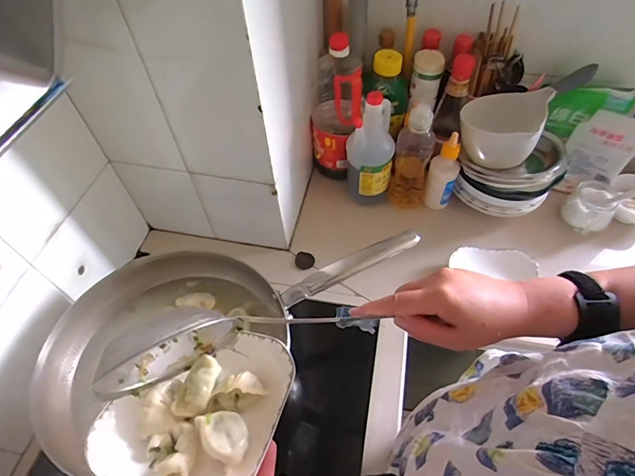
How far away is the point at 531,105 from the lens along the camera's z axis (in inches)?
29.44

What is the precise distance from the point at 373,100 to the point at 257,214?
0.906 ft

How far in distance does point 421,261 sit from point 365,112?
30.2cm

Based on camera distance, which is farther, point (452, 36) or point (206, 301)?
point (452, 36)

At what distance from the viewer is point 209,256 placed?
611 millimetres

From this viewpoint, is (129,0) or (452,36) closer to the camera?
(129,0)

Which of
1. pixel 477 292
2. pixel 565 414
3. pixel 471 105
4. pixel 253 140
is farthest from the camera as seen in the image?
pixel 471 105

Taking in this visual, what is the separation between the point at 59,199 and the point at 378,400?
0.554m

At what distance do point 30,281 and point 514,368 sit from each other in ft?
2.022

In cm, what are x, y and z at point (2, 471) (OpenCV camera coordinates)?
(-41.8, 31.3, 58.1)

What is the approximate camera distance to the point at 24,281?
571 millimetres

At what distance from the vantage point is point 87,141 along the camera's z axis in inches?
25.56

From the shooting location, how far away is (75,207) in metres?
0.641

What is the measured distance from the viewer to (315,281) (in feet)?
1.890

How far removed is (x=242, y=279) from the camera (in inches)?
24.71

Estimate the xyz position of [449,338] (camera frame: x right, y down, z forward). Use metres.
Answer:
(0.121, 0.092, 0.357)

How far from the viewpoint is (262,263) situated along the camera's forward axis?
0.775 metres

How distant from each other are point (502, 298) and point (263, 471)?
0.892 ft

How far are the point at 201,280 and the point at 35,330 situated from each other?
0.226 metres

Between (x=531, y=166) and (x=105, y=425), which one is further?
(x=531, y=166)

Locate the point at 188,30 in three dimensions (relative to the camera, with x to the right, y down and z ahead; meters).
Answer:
(-0.143, -0.234, 0.469)

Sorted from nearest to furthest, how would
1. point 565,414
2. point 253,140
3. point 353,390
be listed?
point 565,414 < point 253,140 < point 353,390

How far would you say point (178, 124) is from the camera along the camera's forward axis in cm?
58.7
